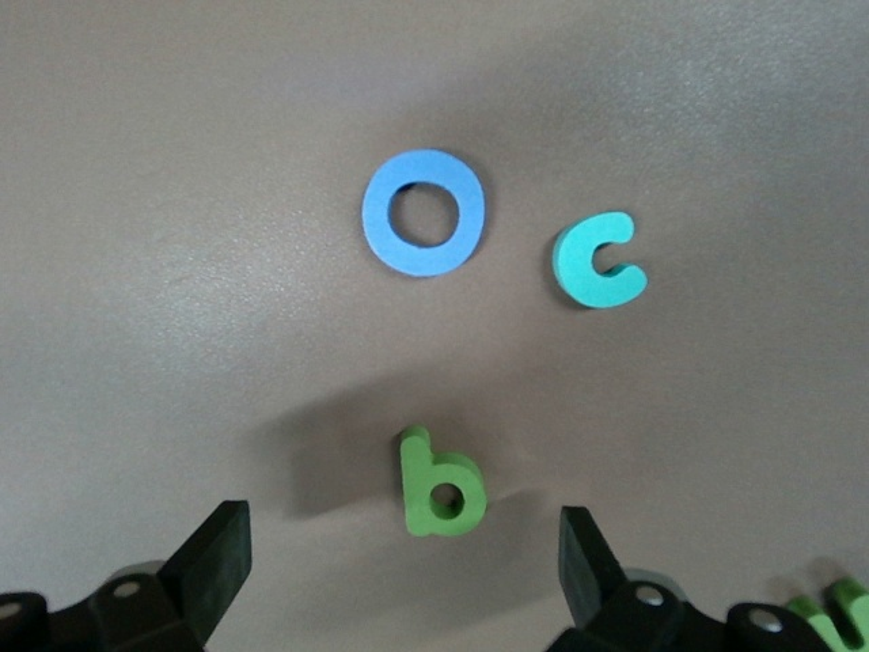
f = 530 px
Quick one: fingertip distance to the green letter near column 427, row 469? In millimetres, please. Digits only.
25
